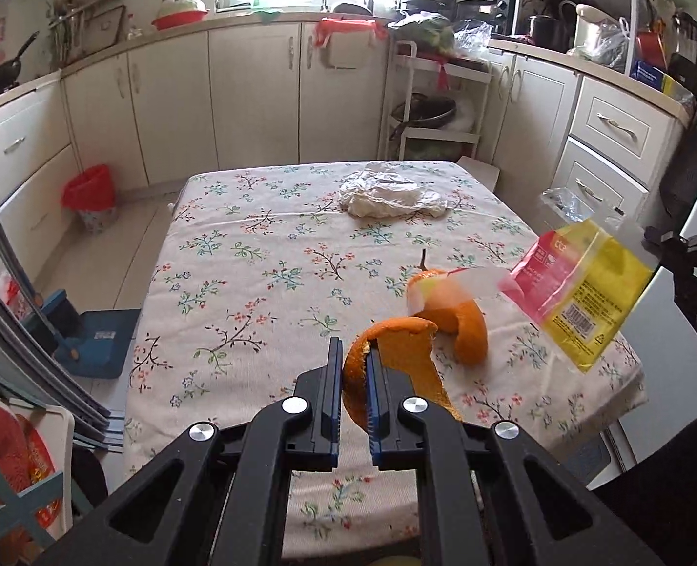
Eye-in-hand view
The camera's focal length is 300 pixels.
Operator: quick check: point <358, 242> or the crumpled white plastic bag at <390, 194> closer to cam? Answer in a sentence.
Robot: When point <358, 242> and the crumpled white plastic bag at <390, 194> are compared by distance to the camera, the closer is point <358, 242>.
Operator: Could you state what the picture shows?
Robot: The picture shows a black two-jawed gripper at a piece of orange peel over a table with a floral cloth in a kitchen.
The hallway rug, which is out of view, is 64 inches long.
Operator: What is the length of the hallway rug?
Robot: The hallway rug is 64 inches long.
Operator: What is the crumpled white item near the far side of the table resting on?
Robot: The crumpled white item is resting on a tablecloth with a floral pattern.
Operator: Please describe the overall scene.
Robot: The scene shows a kitchen with pale cabinets along the walls and a table covered with a floral cloth in the centre. A black gripper in the foreground is at a piece of orange peel, with more peel and a crumpled white item also on the table. A second gripper at the right holds a pink and yellow package.
